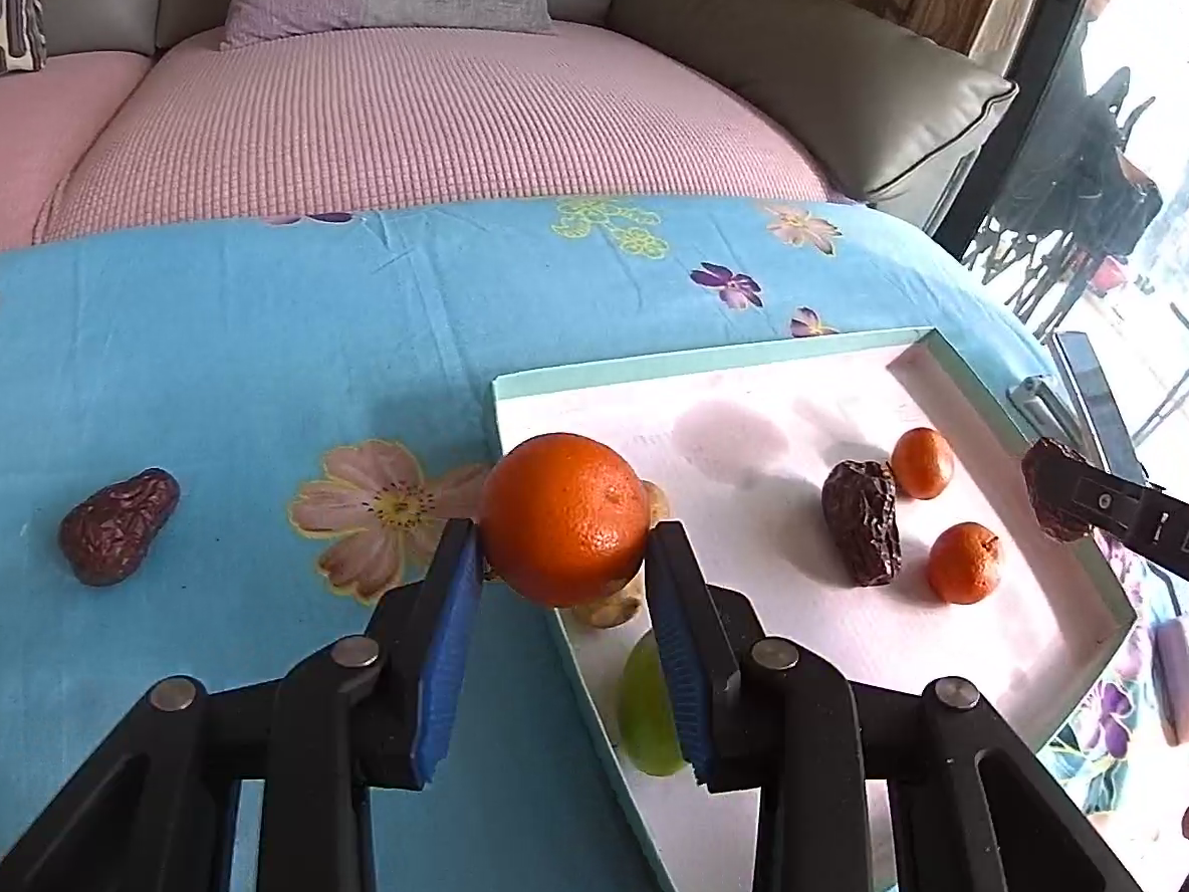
Question: If this image were mirrored top-to-bottom, would the orange at (559, 506) then be to the left or right of the wrinkled dark-red date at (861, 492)?
A: left
B: right
Answer: A: left

Question: Measuring how far the wrinkled dark-red date is from the green fruit at (649, 737), with the tape's end hooked on the green fruit at (649, 737), which way does the tape run across the photo: left or right?
A: right
B: left
Answer: A: right

Question: Using a camera frame where z increases straight out from the lens, is the z value of the wrinkled dark-red date larger than that of the orange at (559, 506)?
A: no
B: yes
Answer: B: yes

Question: Using a depth slice that isolates whichever of the green fruit at (649, 737) and the wrinkled dark-red date is nearer, would the slice contain the wrinkled dark-red date?
A: no
B: yes
Answer: A: no

